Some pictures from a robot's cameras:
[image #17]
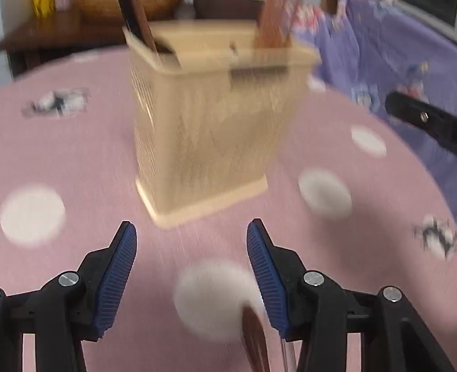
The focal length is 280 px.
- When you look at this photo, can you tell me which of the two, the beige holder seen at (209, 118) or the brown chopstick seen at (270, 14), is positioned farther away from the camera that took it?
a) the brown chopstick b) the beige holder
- a)
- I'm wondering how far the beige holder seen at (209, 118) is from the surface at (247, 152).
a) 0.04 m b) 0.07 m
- b)
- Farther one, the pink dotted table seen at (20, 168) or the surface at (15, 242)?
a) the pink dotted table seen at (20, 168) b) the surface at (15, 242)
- a)
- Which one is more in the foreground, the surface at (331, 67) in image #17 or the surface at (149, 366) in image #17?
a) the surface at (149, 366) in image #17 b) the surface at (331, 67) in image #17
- a)
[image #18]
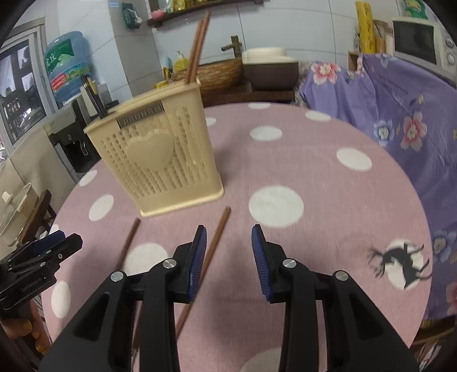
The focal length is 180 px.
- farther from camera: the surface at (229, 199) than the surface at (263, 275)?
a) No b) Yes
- b)
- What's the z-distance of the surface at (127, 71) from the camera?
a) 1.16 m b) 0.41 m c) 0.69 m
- c)
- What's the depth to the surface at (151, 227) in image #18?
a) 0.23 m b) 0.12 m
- a)
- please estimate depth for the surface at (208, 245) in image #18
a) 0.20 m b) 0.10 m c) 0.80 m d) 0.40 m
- a)
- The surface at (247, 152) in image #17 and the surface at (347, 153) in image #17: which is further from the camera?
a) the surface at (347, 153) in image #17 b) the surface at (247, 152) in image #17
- a)
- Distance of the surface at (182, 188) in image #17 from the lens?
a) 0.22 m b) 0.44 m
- a)
